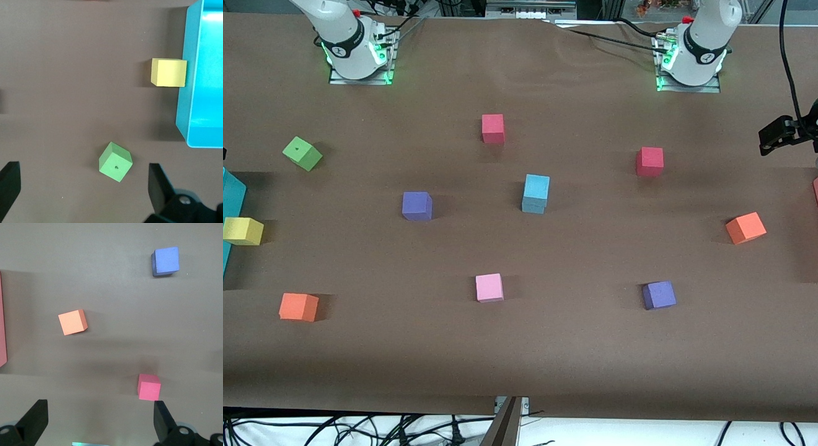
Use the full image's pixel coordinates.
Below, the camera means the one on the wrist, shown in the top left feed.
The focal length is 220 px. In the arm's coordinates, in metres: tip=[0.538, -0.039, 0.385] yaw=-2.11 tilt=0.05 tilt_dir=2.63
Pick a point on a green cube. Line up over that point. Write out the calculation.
Green cube: pixel (114, 162)
Going straight down, the gripper lands at: (94, 85)
Offset right in the image ≈ 0.047 m
Offset up in the image ≈ -0.180 m
Image right, in the arm's axes = (cos(yaw), sin(yaw)) = (cos(-2.11), sin(-2.11)) = (-0.513, -0.858)
Image up, in the arm's axes = (-sin(yaw), cos(yaw)) = (0.858, -0.513)
Move = offset right · image right + offset up · image up = 0.047 · (-0.513, -0.858) + (-0.180) · (0.858, -0.513) = (-0.179, 0.052) m
Target = tip + move = (0.538, -0.039) + (-0.179, 0.052) = (0.359, 0.013) m
Length of the move = √((-0.179)² + 0.052²) = 0.186 m
Lined up already (within 0.02 m)? 0.186 ≥ 0.02, so no
